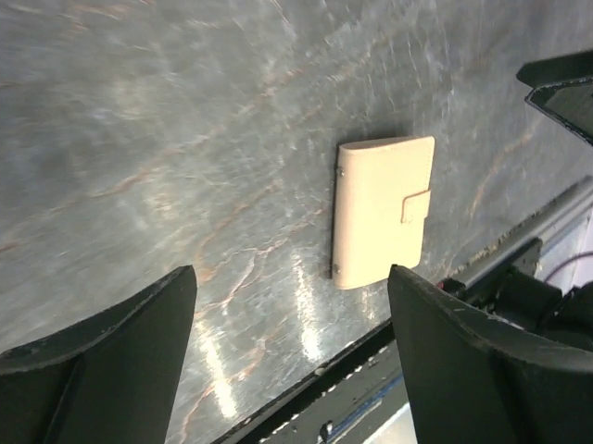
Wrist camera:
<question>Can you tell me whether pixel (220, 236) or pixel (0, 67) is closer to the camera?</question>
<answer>pixel (0, 67)</answer>
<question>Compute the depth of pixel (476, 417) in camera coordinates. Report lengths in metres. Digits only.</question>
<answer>0.077</answer>
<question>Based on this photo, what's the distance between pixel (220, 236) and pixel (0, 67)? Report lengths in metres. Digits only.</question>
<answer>0.124</answer>
